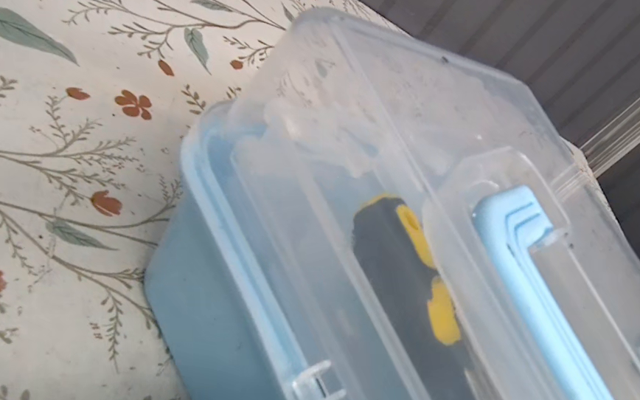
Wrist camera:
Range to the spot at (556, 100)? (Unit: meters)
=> about 0.688 meters
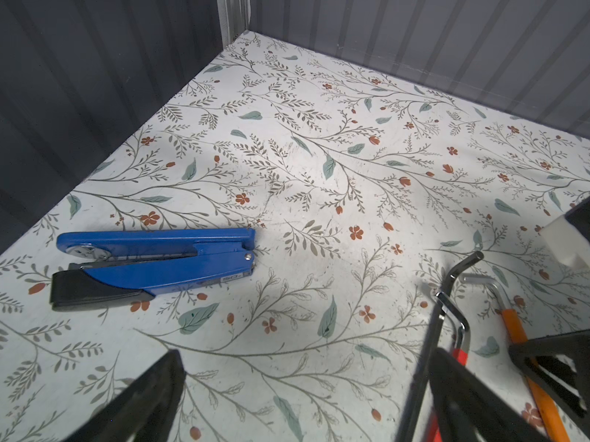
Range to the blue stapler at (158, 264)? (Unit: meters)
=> about 0.201 meters
